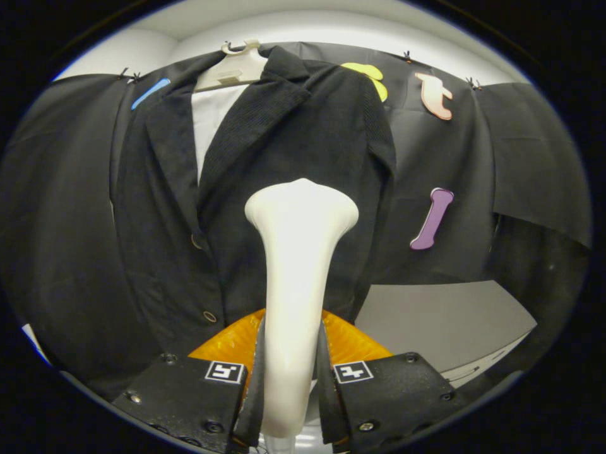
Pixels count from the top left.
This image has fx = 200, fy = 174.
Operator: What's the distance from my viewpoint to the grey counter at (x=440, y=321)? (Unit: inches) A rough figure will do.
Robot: 12 in
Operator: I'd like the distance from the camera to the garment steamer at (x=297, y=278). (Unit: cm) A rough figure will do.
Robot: 12 cm
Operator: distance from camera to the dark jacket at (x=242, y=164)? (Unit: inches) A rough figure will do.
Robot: 8 in
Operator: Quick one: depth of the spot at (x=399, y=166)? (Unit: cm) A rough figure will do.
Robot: 64 cm
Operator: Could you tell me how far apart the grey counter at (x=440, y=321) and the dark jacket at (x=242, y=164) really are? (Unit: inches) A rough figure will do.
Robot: 18 in
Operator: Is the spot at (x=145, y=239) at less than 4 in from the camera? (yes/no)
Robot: No
